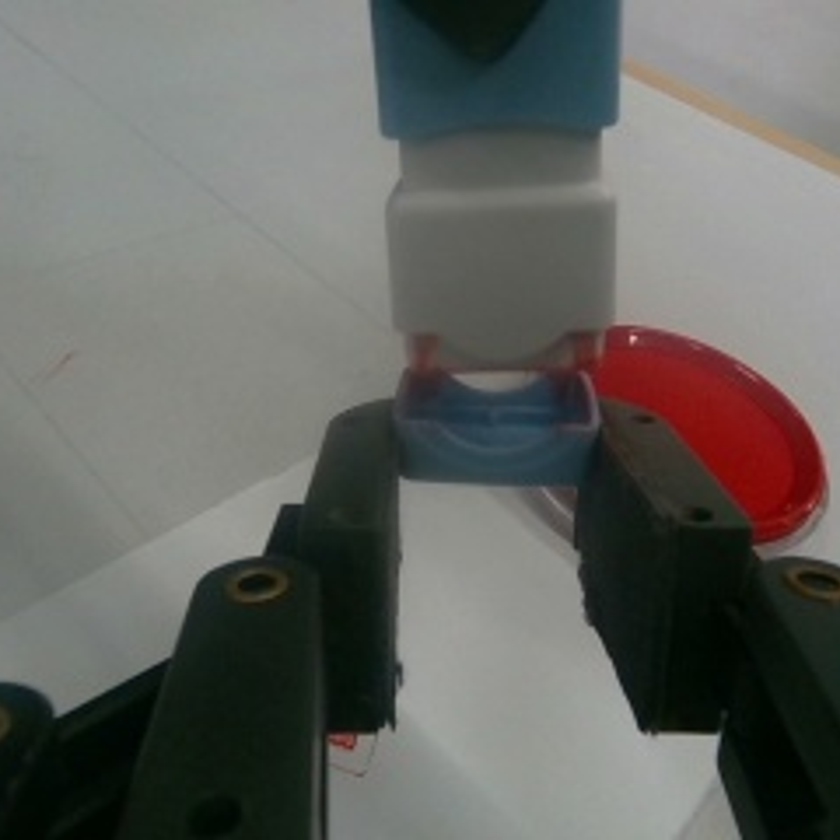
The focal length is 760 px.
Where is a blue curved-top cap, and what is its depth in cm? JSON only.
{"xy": [544, 85], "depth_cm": 7.7}
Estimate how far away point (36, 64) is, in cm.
30.1
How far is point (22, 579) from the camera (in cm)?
14.4
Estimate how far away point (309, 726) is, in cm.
5.1
